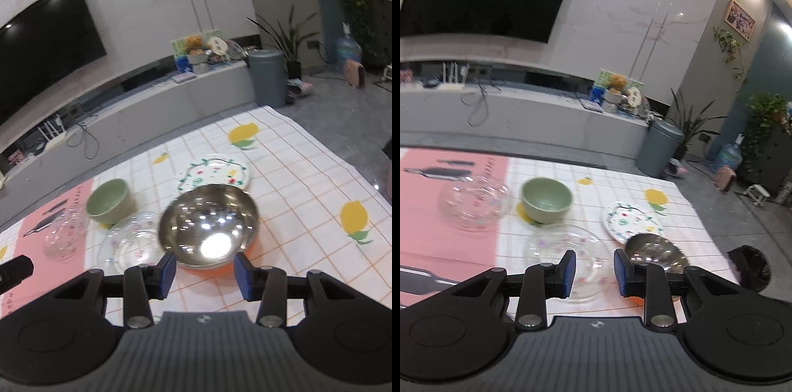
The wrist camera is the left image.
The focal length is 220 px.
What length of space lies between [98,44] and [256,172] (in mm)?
1422

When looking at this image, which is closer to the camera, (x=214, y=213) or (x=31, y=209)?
(x=214, y=213)

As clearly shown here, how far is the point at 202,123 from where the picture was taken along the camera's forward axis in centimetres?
150.1

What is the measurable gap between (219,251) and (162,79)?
5.348 feet

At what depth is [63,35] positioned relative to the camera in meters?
1.002

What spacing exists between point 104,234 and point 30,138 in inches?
64.13

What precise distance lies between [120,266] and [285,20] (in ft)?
6.669

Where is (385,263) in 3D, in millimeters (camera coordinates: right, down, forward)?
(248, 87, 209)

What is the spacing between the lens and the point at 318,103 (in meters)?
1.327

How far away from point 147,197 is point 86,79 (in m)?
1.421

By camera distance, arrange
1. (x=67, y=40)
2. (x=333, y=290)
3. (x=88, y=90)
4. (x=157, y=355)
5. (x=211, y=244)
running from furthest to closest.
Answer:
(x=88, y=90) > (x=67, y=40) > (x=211, y=244) > (x=333, y=290) > (x=157, y=355)

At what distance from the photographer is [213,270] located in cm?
23.1

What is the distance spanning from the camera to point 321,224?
0.945 feet

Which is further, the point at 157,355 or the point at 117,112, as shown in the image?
the point at 117,112

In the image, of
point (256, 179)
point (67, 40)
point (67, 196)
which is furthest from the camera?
point (67, 40)

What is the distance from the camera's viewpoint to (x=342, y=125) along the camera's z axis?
3.566 ft

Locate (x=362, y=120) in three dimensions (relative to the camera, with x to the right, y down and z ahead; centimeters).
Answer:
(103.3, -48.9, 107.4)

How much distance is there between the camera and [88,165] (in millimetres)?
1475

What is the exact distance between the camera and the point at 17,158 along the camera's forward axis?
1.459 meters

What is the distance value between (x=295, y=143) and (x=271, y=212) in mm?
194

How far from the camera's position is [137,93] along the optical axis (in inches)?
59.37

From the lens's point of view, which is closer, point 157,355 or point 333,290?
point 157,355

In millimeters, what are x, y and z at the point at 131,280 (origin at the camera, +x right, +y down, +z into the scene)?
(-26, 33, 82)
